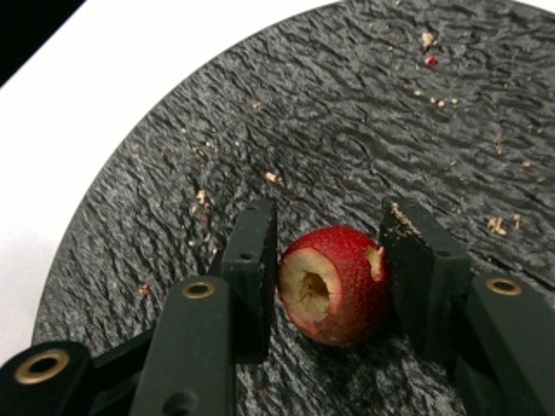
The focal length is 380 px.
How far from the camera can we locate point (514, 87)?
105 mm

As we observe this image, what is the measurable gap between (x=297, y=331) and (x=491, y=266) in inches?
2.23

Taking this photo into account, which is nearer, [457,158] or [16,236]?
[457,158]

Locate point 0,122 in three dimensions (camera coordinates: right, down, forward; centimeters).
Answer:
(-24.6, -7.7, 35.1)

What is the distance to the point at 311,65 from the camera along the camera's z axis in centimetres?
15.8

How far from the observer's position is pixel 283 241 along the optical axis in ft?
0.43

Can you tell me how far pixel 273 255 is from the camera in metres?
0.09

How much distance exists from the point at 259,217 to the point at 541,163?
74 mm

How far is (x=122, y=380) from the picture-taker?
6.6cm

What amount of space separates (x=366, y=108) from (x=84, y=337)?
13.4 centimetres

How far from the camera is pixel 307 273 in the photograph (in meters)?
0.09

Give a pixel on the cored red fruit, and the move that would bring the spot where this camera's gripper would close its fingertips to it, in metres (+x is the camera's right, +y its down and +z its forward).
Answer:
[335, 286], offset (-0.004, 0.011, -0.029)

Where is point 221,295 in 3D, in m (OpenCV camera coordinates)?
(-0.010, 0.015, 0.067)

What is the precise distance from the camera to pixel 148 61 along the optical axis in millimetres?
276

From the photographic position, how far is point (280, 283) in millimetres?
92

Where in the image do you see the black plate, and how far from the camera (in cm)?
(493, 113), 10.7 cm

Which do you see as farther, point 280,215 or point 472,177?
point 280,215

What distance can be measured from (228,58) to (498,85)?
0.12m
